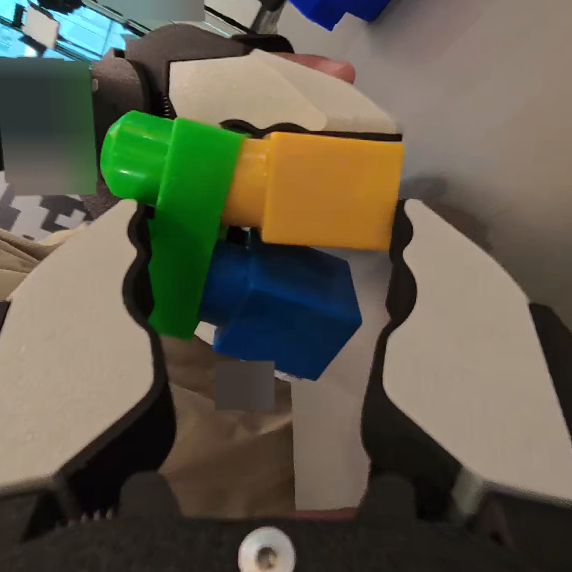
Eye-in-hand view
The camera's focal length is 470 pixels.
### Is the gap between the camera and the point at 144,560 smaller than 7 cm?
Yes.

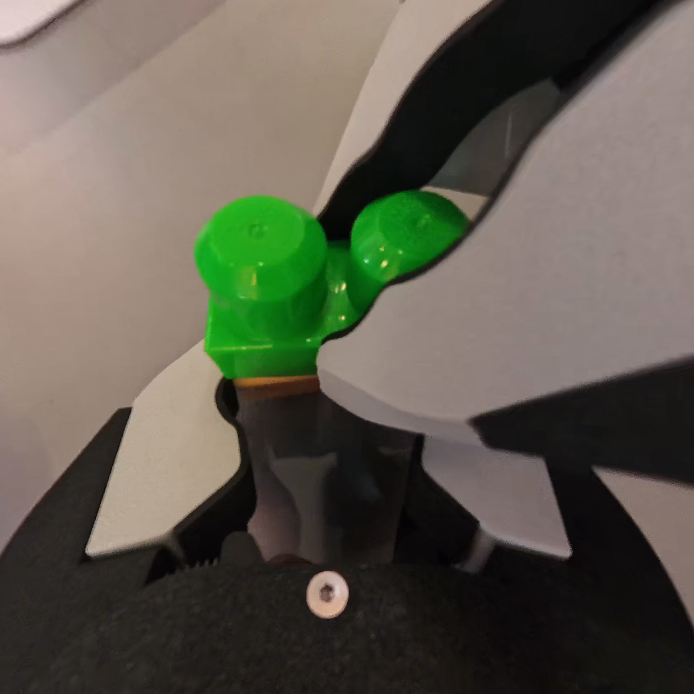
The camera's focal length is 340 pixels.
### Is the gap between the camera and the point at 391,392 smaller than 10 cm?
Yes.

